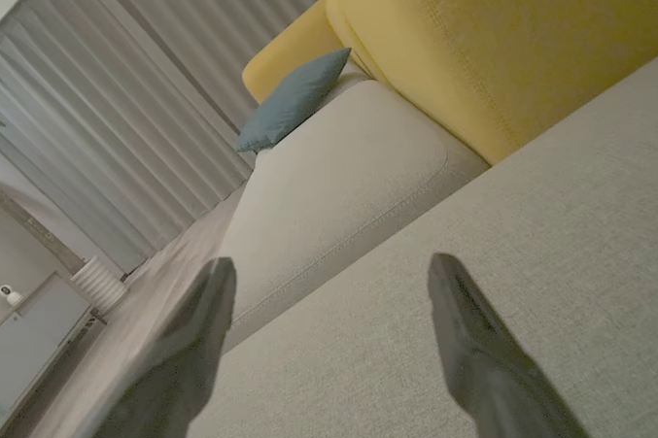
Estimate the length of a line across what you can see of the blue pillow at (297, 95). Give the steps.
True span: about 54.7 cm
Edge pixels: (243, 151), (345, 48)
Span in pixels = sqrt((345 - 243)^2 + (151 - 48)^2) = 145 px
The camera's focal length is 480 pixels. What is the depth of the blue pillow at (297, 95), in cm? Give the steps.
Distance from the camera = focal length * true span / span in pixels = 480 * 54.7 / 145 = 181.1 cm
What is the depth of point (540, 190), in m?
0.37
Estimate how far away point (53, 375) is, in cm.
303.5
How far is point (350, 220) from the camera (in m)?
0.69
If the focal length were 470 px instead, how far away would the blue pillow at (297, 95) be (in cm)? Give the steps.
Distance from the camera = focal length * true span / span in pixels = 470 * 54.7 / 145 = 177.3 cm
